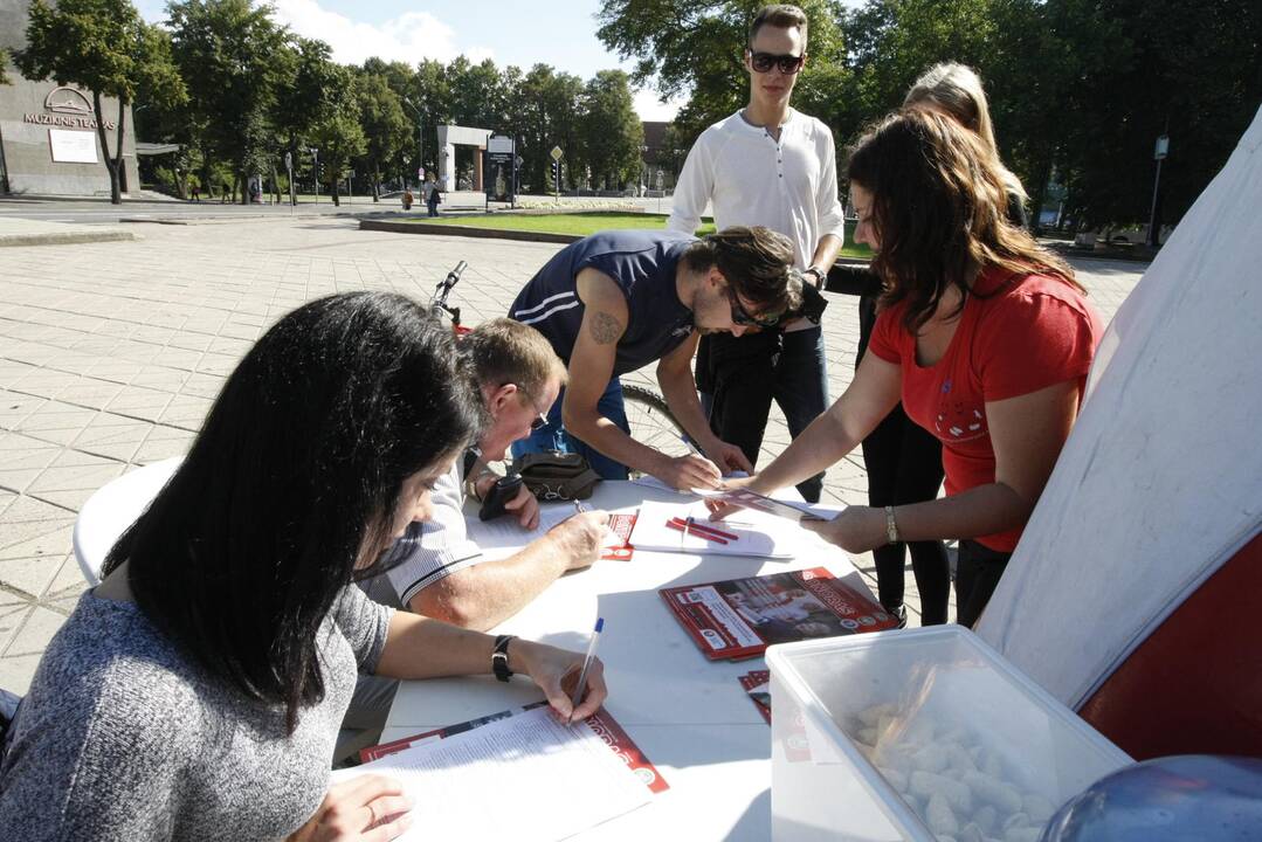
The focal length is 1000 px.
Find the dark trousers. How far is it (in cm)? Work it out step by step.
Position in the image: (907, 485)
Edges: (896, 407), (922, 623)
Apparent size = sqrt((922 - 896)^2 + (623 - 407)^2) = 218 px
Physical size: about 52.2 cm
Depth = focal length * physical size / apparent size = 1000 * 52.2 / 218 = 239.4 cm
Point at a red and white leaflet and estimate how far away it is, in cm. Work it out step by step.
Position in the image: (772, 613)
Edges: (676, 615), (894, 618)
Apparent size = sqrt((894 - 676)^2 + (618 - 615)^2) = 218 px
Physical size: about 34.8 cm
Depth = focal length * physical size / apparent size = 1000 * 34.8 / 218 = 159.6 cm
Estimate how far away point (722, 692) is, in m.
1.41
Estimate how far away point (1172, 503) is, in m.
1.08
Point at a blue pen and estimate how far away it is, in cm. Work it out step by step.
Position in the image: (586, 668)
Edges: (569, 724), (601, 618)
Apparent size = sqrt((601 - 569)^2 + (724 - 618)^2) = 111 px
Physical size: about 15.2 cm
Depth = focal length * physical size / apparent size = 1000 * 15.2 / 111 = 136.9 cm
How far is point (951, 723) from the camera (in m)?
1.06
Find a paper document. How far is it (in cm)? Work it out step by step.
Position in the image: (715, 533)
Edges: (635, 525), (808, 539)
Apparent size = sqrt((808 - 635)^2 + (539 - 525)^2) = 174 px
Physical size: about 33.3 cm
Depth = focal length * physical size / apparent size = 1000 * 33.3 / 174 = 191.4 cm
